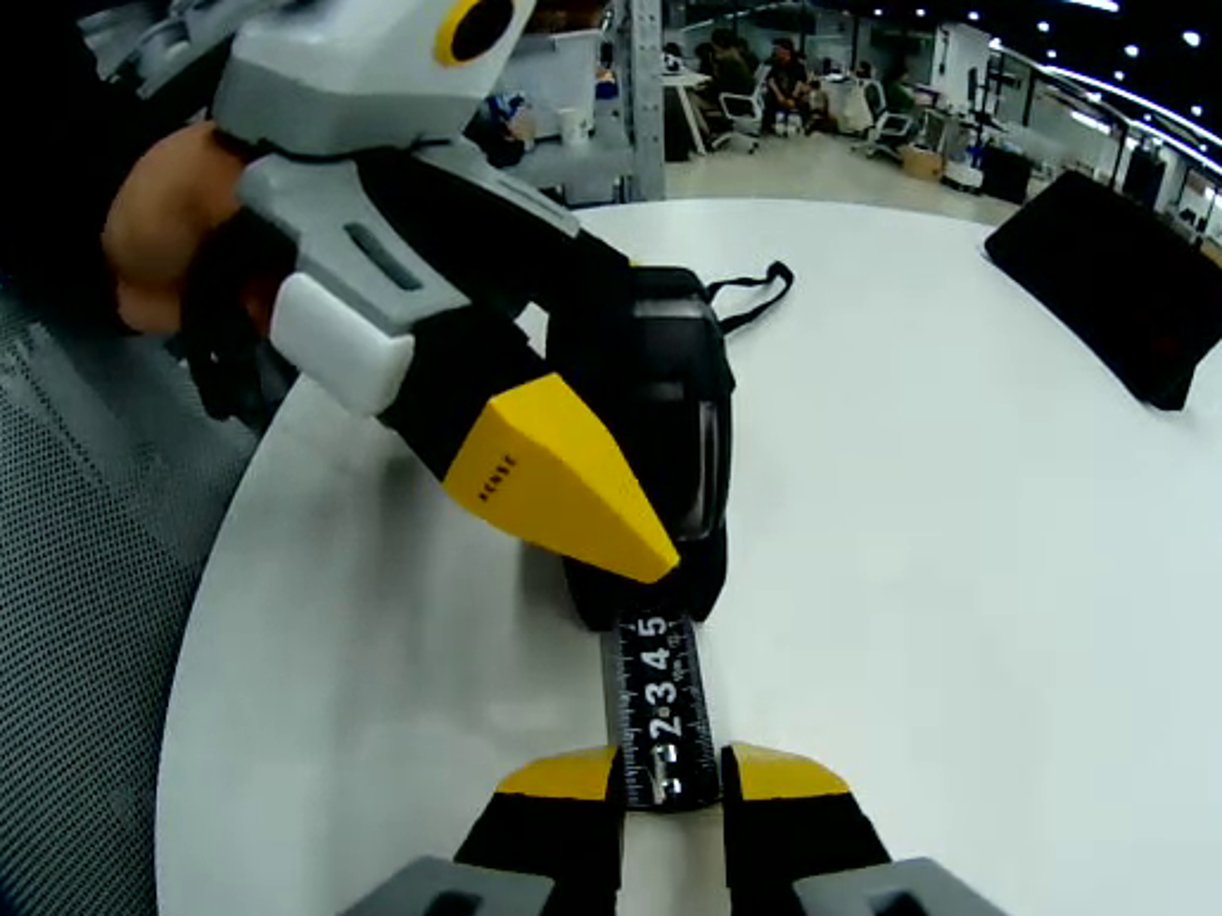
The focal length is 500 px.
The camera sees the tape measure at pixel 656,705 at a depth of 0.12 meters.
Width-wise, the tape measure at pixel 656,705 comes in at 0.02 meters.
